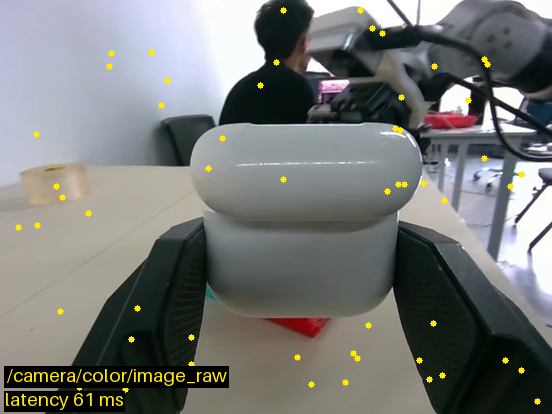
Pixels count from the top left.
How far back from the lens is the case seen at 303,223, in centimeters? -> 8.4 cm.
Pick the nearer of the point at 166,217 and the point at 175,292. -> The point at 175,292.
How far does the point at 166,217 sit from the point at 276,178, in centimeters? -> 50.1 cm.
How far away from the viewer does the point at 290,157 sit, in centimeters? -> 7.7 cm.
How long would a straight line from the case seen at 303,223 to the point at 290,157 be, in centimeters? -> 1.7 cm.
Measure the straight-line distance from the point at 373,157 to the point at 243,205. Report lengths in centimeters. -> 3.2 cm.
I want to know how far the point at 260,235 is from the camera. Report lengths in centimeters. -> 8.4 cm.
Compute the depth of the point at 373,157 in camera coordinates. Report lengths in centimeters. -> 7.6 cm.
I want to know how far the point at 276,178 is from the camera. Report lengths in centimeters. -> 7.7 cm.
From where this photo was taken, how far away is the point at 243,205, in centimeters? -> 8.0 cm.
